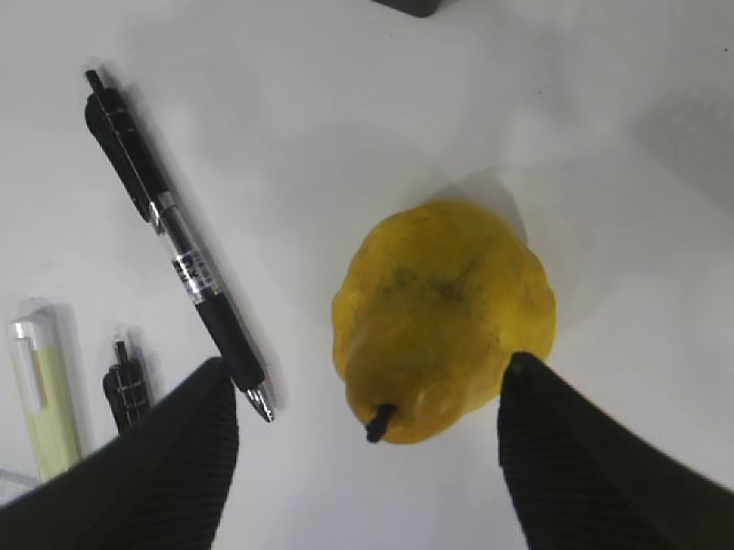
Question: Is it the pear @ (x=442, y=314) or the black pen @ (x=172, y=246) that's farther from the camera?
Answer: black pen

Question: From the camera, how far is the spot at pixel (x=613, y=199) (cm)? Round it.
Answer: 21

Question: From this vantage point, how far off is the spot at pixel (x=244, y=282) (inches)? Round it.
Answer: 9

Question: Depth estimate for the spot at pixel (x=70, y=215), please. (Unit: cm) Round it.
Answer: 22

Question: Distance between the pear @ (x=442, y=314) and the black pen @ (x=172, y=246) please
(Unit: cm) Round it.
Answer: 12

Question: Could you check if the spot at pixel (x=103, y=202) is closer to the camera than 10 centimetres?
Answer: no

